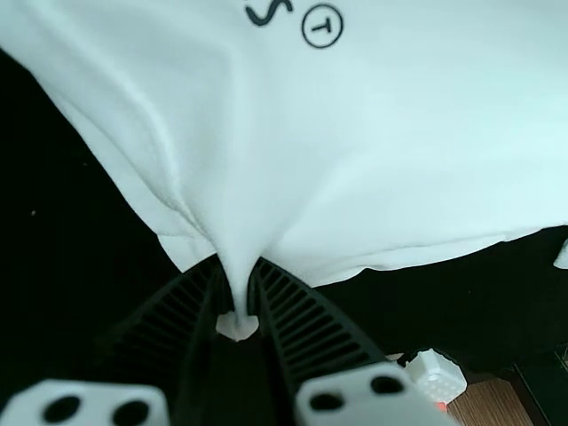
The white shirt at (355,159) appears at a camera distance of 17.2 cm.
The distance from pixel (392,110) to the white shirt at (355,159) is 2.5 cm.
The range from the camera to pixel (380,292) is 20.5 cm.
From pixel (113,374) to pixel (445,67) it is 15.9 cm.
The camera sees pixel (113,374) at a depth of 9.2 cm.
The range from the camera to pixel (392,110) is 16.7 cm.
